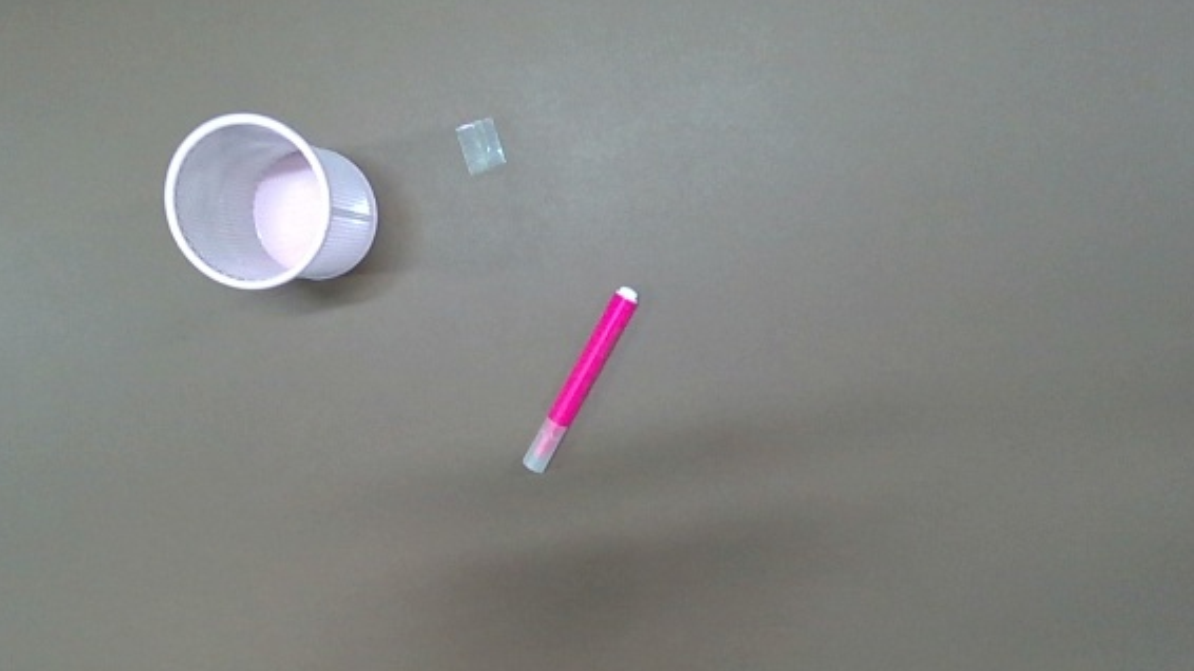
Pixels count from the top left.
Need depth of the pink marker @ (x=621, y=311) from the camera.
19.9 inches

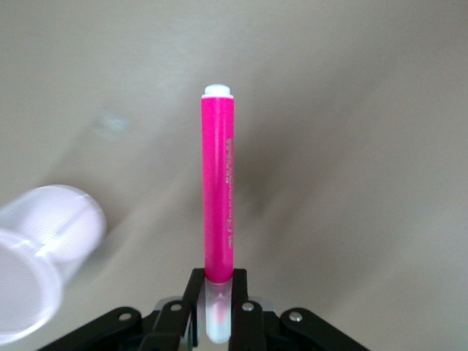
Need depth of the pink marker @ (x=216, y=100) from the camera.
4.8 inches

